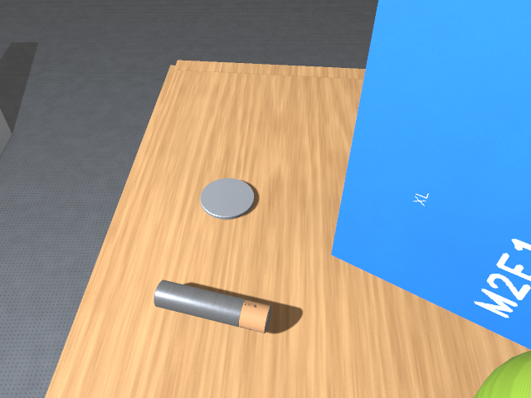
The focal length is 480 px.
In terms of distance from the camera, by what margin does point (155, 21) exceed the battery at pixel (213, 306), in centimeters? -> 275.7
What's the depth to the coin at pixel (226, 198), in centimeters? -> 22.7
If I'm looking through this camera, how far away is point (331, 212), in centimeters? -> 22.4
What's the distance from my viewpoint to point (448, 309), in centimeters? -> 18.8
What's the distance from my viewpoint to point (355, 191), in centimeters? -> 17.5
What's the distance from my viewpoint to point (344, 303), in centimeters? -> 19.1
